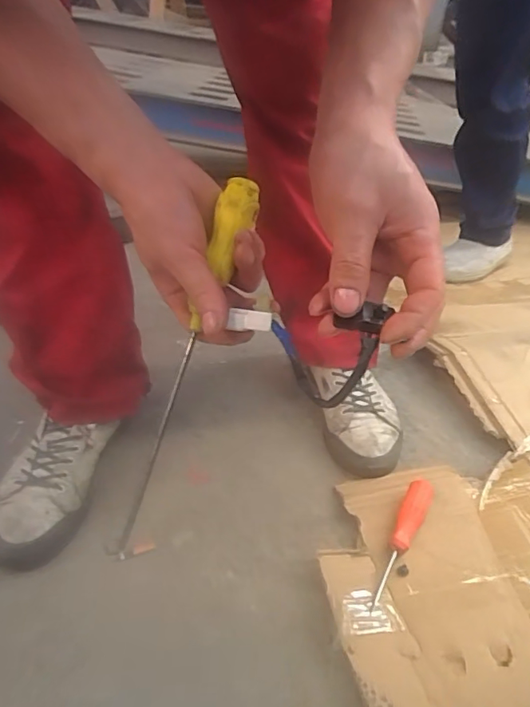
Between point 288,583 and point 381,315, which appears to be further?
point 288,583

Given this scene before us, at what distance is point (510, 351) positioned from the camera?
827 millimetres

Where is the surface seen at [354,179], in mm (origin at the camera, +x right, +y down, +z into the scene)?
(54, -105, 312)

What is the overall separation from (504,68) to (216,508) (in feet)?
2.80

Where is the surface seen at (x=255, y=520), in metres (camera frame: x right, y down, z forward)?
(-0.012, 0.197, 0.610)

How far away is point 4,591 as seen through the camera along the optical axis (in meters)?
0.52

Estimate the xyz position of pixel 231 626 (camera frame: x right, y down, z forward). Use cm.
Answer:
(-3.2, 26.7, 50.5)

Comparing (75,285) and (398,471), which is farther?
(398,471)

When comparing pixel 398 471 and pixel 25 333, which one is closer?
pixel 25 333

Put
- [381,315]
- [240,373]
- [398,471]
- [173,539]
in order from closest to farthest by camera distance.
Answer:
[381,315]
[173,539]
[398,471]
[240,373]

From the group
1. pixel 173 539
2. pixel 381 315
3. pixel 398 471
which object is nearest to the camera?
pixel 381 315

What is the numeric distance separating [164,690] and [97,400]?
29.8 centimetres

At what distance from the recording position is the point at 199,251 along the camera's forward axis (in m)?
0.38

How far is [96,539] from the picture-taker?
0.58m

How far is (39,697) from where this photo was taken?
0.45 metres

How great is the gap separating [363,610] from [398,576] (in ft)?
0.20

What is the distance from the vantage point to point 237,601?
0.53m

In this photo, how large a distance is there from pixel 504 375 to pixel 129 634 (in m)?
0.62

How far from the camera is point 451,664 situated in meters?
0.48

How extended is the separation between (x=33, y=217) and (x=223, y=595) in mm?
421

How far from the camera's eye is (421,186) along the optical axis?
318mm

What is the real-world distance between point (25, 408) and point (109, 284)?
0.941 feet

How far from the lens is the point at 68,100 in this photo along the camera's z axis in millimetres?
360
